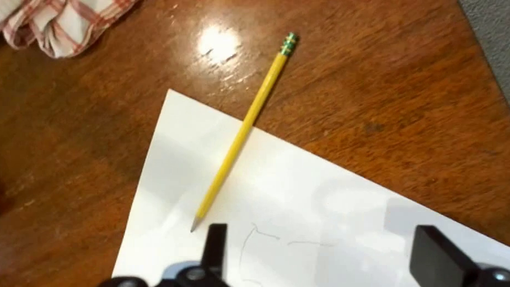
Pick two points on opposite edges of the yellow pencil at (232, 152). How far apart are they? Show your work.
Actual span ≈ 17.1 cm
Endpoints: (192, 231), (294, 34)
Span in pixels = √((294 − 192)² + (231 − 34)²) = 222 px
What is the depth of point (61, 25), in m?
0.309
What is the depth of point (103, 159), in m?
0.345
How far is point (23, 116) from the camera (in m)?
0.356
